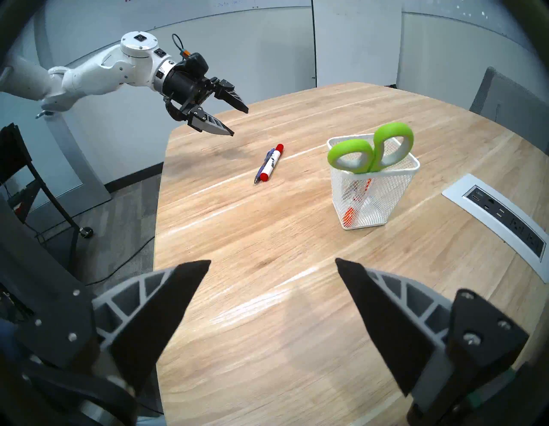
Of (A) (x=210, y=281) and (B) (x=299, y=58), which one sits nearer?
(A) (x=210, y=281)

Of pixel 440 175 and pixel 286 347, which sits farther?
pixel 440 175

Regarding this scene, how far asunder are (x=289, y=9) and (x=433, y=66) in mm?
1643

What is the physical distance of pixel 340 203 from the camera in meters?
0.297

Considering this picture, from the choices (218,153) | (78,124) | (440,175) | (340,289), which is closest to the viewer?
(340,289)

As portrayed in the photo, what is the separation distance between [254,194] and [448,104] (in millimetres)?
843

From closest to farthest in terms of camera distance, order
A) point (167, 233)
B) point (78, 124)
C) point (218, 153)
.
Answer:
point (167, 233)
point (218, 153)
point (78, 124)

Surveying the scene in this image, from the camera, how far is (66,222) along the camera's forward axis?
1572mm

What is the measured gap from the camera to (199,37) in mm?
1507

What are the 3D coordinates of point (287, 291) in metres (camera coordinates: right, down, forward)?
(0.020, 0.103, 0.251)

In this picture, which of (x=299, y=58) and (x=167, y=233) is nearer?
(x=167, y=233)

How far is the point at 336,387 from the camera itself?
0.561ft

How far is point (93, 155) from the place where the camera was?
1.669m

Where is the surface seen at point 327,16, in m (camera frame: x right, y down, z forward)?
(0.490, -1.685, 1.575)

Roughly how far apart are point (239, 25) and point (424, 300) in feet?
7.232

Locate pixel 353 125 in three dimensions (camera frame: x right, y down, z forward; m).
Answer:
(0.236, -0.234, 0.578)

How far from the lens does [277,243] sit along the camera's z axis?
30.7 cm

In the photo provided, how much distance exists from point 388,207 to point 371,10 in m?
2.523

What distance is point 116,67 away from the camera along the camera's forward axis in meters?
0.329

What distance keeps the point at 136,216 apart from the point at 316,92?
5.163 feet

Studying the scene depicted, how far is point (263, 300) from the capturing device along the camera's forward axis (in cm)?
24.6

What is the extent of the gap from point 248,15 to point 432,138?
1.903 metres

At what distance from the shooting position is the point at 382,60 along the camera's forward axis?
2.055 m
